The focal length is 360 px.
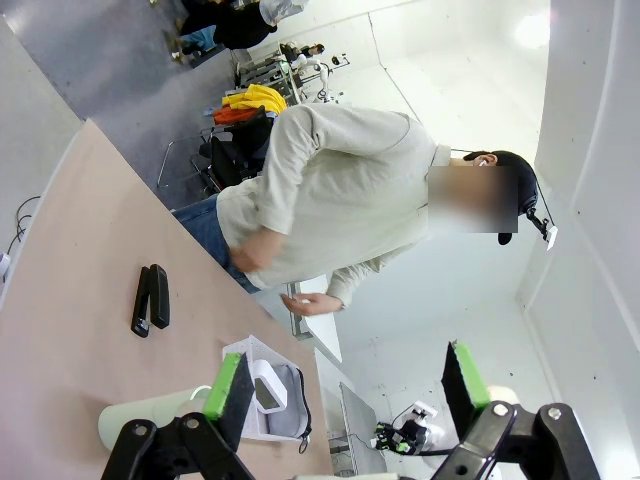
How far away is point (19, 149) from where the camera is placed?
1055mm

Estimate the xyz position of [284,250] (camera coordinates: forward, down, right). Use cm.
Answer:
(98.4, 1.3, -9.6)

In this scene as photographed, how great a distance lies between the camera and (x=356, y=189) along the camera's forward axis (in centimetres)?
88.3

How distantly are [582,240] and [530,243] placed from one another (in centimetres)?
74.2

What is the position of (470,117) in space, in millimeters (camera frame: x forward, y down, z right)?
(3184, -1252, 1471)

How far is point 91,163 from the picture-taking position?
0.487m

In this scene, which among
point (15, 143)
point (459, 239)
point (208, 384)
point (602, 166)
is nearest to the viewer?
point (208, 384)

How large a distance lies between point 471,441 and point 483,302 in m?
3.511

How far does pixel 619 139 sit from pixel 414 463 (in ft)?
9.257

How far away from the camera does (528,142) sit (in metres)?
2.851

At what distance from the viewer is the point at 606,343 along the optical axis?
5.923 feet

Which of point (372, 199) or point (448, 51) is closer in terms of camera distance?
point (372, 199)

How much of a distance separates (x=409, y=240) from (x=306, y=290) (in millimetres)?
764

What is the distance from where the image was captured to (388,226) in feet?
3.166

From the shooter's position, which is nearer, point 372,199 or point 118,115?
point 372,199

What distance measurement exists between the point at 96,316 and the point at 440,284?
2.935m

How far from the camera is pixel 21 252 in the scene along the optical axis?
1.053ft

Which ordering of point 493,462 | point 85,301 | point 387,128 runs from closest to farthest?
point 493,462 < point 85,301 < point 387,128

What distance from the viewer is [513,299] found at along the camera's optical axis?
3187 mm

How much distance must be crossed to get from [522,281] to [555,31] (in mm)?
2219

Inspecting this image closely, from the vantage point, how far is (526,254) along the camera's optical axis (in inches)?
109.07

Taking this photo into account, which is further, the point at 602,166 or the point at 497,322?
the point at 497,322

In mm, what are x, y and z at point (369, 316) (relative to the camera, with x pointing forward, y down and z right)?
(3281, 653, 458)
